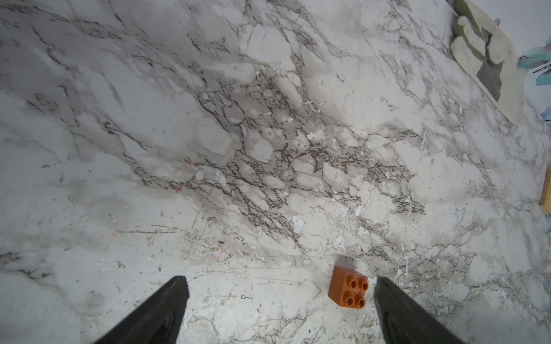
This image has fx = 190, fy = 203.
I'm teleoperating. How do I nudge the gripper in its own frame to get to the orange brick near (349, 285)?
A) 7.1 centimeters right, 9.2 centimeters down, 6.3 centimeters forward
B) 7.1 centimeters right, 9.2 centimeters up, 6.3 centimeters forward
C) 7.1 centimeters left, 9.2 centimeters down, 6.3 centimeters forward
D) 7.1 centimeters left, 9.2 centimeters up, 6.3 centimeters forward
A
